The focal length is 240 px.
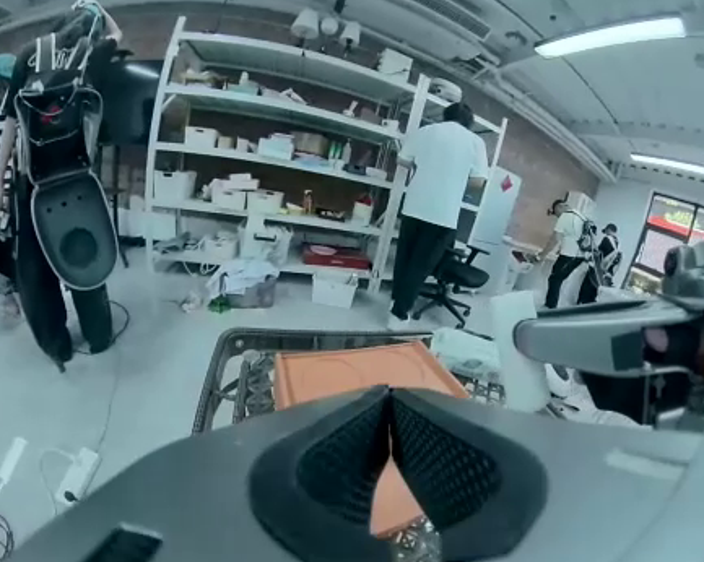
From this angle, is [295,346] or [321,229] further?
[321,229]

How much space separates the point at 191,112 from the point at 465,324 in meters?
3.167

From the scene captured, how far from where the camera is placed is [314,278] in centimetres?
185.7

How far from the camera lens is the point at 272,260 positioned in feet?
6.327

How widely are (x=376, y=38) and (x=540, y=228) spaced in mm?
3595

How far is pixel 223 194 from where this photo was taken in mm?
1618

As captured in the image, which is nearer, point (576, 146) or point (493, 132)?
point (493, 132)

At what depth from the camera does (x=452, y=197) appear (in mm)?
1442

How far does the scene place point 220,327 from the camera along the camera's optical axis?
1.443 m

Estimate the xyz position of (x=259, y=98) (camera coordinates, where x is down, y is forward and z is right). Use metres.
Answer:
(-1.280, 1.445, -0.691)

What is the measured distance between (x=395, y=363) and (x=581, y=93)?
3.709 m

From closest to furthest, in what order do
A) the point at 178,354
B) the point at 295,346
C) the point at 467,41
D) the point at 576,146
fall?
the point at 295,346, the point at 178,354, the point at 467,41, the point at 576,146

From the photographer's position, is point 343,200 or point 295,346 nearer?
point 295,346

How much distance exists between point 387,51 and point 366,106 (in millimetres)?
606

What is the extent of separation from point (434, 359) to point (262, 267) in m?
1.505

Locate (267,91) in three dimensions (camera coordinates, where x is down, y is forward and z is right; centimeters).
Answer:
(-136.4, 147.5, -65.3)

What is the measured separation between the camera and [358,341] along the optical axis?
55.8cm

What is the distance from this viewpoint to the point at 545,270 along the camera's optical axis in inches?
108.06

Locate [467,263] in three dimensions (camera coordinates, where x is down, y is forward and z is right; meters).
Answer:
(-0.153, 2.158, 1.089)

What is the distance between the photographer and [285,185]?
87.99 inches

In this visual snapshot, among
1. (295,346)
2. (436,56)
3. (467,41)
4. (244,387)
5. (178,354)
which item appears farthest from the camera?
(436,56)

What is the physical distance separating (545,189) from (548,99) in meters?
1.366

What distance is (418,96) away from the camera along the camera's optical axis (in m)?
1.631
